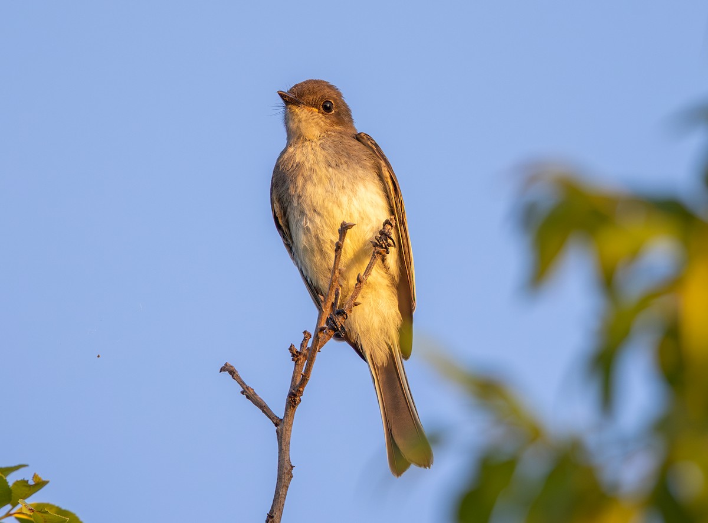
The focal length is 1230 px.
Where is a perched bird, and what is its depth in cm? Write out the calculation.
Position in the image: (310, 236)
Opposite edges: (301, 83), (418, 466)
Size in the image = √((418 - 301)² + (466 - 83)²) = 400 px
True size ≈ 14.7 cm
Distance from the camera = focal length · true size / size in the image = 1230 · 14.7 / 400 = 45.2 cm
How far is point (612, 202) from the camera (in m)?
0.209
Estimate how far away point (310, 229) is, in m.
0.439
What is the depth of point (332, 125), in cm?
47.6
